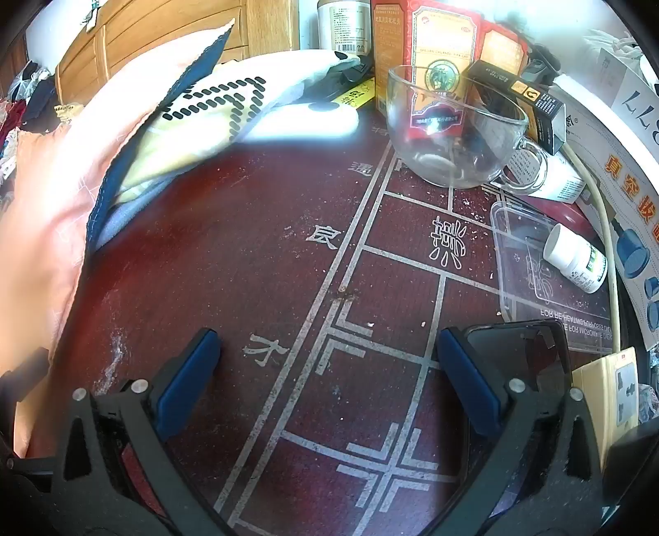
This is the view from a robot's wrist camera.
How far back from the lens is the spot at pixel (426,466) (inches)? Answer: Its depth is about 3.3in.
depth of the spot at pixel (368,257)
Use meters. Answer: Approximately 0.145m.
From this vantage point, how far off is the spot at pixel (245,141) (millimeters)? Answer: Around 211mm.
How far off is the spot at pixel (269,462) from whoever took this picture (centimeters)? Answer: 8.8cm or so.
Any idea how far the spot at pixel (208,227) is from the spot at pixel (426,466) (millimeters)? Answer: approx 190mm
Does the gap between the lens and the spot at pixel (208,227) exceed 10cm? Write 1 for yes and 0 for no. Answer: 1
